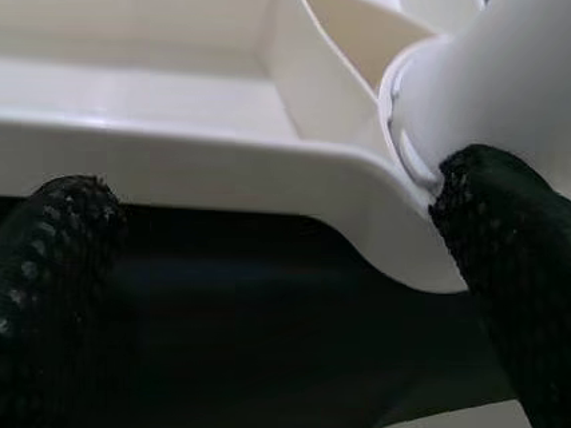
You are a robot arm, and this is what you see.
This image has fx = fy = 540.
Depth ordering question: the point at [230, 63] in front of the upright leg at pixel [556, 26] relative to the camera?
No
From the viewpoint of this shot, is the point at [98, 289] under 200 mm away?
Yes
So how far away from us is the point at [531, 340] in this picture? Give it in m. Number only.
0.075
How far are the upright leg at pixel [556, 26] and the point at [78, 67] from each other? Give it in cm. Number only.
13.9
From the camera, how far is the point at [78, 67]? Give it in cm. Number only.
17.0
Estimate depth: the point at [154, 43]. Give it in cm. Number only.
18.3
